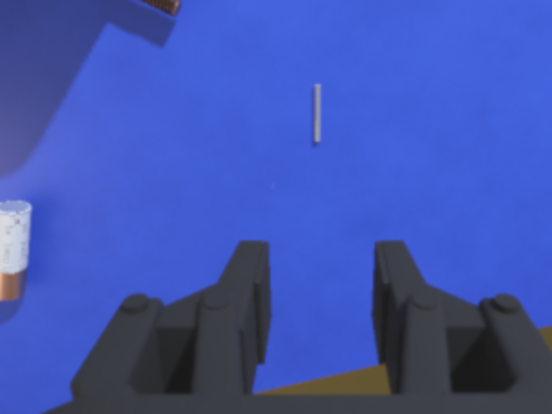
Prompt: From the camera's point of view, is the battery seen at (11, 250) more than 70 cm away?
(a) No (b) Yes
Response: a

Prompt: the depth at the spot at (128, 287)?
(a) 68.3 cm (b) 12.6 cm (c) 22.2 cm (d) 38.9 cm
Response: d

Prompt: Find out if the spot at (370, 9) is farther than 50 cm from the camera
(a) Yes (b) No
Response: b

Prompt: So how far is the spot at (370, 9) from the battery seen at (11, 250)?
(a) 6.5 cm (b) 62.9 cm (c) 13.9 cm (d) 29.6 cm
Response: d

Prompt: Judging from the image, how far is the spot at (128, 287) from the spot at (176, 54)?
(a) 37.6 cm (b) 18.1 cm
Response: b

